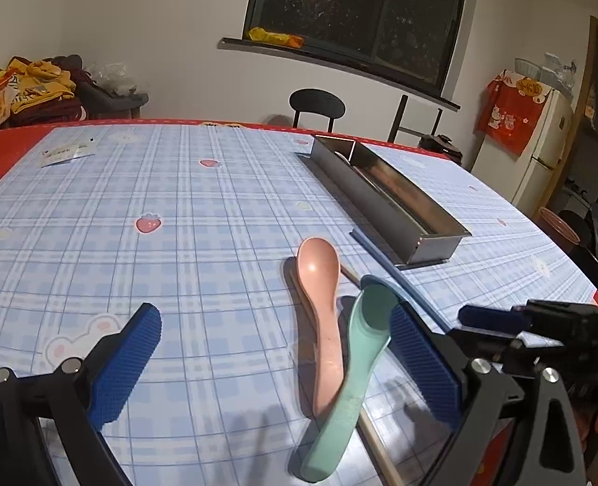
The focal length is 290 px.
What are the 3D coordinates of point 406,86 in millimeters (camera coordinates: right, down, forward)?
(645, -896, 1418)

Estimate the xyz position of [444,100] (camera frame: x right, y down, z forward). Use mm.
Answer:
(978, -910, 1549)

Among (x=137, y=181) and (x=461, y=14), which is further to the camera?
(x=461, y=14)

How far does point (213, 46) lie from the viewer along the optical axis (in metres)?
0.979

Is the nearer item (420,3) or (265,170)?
(265,170)

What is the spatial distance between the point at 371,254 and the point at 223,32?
3.888 ft

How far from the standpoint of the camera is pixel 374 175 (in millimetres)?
451

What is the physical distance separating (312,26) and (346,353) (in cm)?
150.9

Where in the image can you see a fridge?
(542,147)

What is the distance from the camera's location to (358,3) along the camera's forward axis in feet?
3.694

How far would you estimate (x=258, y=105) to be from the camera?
48.32 inches

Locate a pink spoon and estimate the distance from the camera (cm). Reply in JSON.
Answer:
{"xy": [319, 315], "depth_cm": 18.6}

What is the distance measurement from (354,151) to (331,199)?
0.180m

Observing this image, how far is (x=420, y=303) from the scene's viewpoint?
24.4 cm

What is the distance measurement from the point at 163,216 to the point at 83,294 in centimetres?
11.7

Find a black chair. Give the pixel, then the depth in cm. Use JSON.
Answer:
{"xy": [317, 107], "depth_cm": 114.5}

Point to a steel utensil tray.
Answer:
(388,198)

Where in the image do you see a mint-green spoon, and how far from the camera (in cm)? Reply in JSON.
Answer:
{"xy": [346, 385], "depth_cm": 14.7}

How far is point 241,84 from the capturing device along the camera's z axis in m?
1.135

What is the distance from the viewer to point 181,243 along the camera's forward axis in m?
0.234

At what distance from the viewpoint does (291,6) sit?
1.044m

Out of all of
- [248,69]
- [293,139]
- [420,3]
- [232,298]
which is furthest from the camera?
[420,3]
